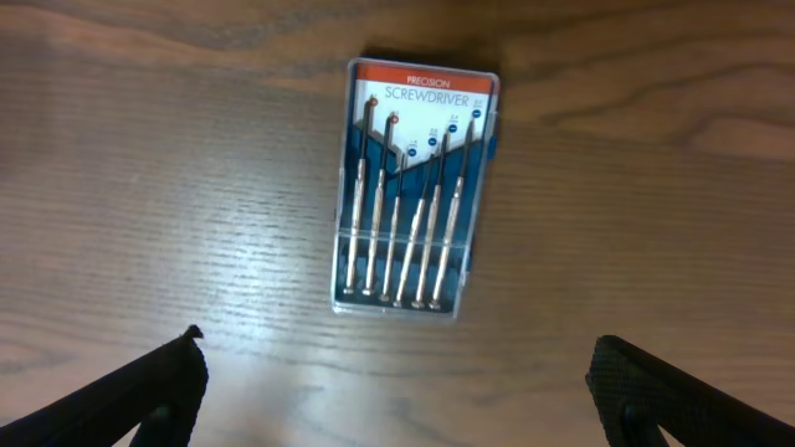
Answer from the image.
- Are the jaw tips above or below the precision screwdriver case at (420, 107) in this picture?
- below
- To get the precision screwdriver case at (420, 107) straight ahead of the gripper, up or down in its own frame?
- up
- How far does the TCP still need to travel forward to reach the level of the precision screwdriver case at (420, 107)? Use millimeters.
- 132 millimeters
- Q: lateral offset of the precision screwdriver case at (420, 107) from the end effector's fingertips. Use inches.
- right by 0.5 inches
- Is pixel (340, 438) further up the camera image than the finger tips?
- no
